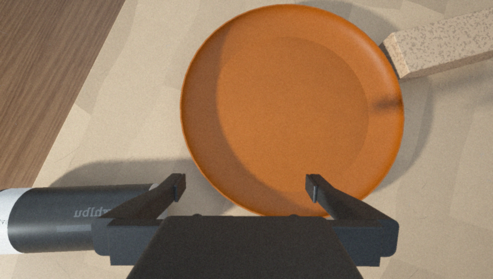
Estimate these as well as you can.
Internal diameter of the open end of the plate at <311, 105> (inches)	8.3
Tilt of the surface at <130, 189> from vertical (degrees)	34
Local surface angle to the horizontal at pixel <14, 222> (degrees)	0
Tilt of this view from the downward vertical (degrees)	10
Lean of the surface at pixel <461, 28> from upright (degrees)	90
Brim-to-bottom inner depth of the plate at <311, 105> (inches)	0.7
